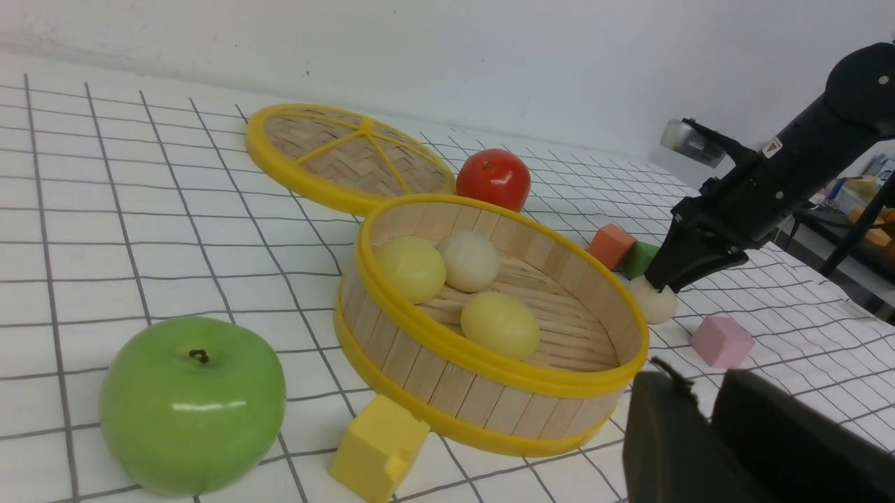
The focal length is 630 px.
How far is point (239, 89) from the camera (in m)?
0.72
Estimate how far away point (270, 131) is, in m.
0.60
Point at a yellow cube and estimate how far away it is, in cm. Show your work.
Pixel: (383, 439)
Edges: (348, 430), (409, 470)
Span in the image = sqrt((409 - 348)^2 + (470 - 430)^2) = 73 px
True span ≈ 3.9 cm
Distance = focal length * true span / span in the image = 630 * 3.9 / 73 = 33.7 cm
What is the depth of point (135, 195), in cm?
47.0
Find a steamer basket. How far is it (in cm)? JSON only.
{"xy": [526, 407], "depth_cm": 37.0}
